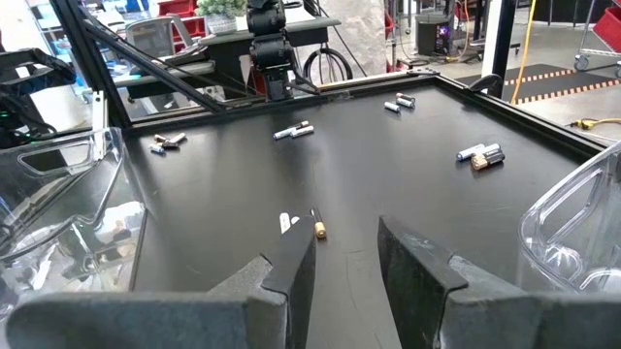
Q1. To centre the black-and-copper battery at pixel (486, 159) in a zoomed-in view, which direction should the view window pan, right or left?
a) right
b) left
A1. a)

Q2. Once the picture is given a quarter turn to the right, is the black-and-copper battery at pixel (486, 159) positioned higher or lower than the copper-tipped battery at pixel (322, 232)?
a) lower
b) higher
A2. a)

